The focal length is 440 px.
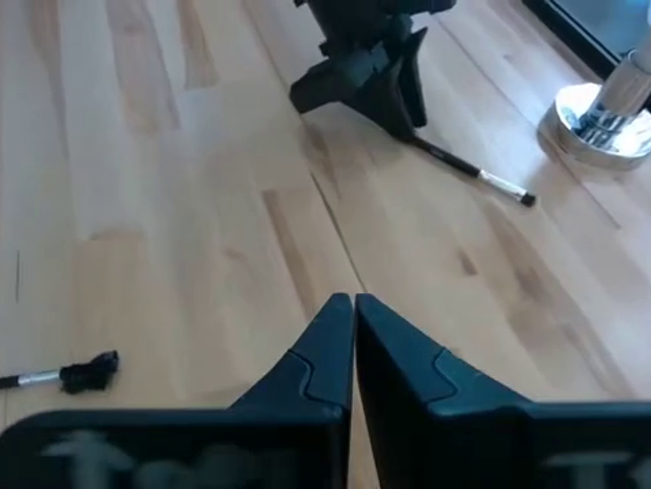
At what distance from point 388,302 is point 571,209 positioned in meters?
0.192

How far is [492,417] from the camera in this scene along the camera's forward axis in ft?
0.143

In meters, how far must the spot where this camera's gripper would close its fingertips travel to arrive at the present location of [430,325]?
0.200

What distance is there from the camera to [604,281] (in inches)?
13.25

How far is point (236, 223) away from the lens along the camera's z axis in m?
0.319

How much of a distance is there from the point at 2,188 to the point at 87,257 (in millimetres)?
89

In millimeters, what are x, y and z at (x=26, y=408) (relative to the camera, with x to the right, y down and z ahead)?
(-162, 89, 235)

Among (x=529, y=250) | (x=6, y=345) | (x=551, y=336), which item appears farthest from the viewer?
(x=529, y=250)

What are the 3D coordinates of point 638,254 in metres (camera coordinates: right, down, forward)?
(0.251, 0.008, 0.356)

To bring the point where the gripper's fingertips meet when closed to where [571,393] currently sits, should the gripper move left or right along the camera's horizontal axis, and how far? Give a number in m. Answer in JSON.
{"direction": "right", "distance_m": 0.149}

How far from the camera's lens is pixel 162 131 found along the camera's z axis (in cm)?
35.7

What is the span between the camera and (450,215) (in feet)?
1.153

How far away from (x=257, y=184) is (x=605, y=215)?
0.293 m

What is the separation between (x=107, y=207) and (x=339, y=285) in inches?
6.84

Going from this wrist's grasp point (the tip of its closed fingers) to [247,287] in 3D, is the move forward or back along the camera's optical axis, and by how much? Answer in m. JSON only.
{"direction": "forward", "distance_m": 0.184}

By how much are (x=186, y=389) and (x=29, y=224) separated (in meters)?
0.161

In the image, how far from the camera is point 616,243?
359 mm

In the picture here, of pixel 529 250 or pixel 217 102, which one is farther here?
pixel 217 102

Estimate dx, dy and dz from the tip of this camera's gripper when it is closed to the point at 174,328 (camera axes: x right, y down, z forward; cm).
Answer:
(-10.2, 3.3, 16.2)

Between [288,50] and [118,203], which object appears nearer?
[118,203]

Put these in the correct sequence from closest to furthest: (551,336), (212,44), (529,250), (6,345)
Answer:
(6,345) < (551,336) < (529,250) < (212,44)

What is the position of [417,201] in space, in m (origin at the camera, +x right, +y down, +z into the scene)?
(0.073, -0.034, 0.354)

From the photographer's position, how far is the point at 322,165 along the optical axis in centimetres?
36.1

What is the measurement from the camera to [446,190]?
0.365 metres

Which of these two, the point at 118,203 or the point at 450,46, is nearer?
the point at 118,203

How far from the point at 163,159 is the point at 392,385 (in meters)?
0.314

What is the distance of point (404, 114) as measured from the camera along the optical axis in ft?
1.199
